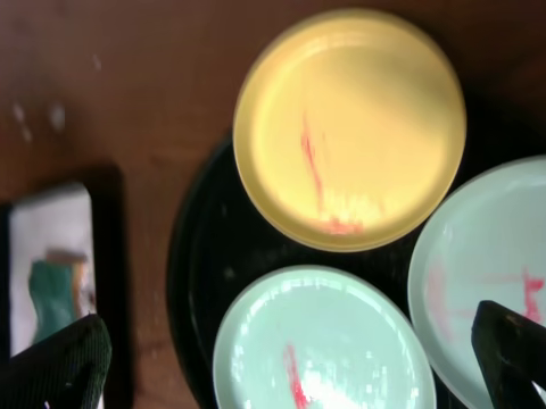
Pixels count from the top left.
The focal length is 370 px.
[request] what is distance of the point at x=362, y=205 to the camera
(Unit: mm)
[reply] 305 millimetres
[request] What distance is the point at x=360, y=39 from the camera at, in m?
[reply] 0.281 metres
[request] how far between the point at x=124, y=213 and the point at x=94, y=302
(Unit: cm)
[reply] 10.0 centimetres
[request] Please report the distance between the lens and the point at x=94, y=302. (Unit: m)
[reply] 0.394 metres
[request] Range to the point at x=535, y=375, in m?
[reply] 0.072 metres
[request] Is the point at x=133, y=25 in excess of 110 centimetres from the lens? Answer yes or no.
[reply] no
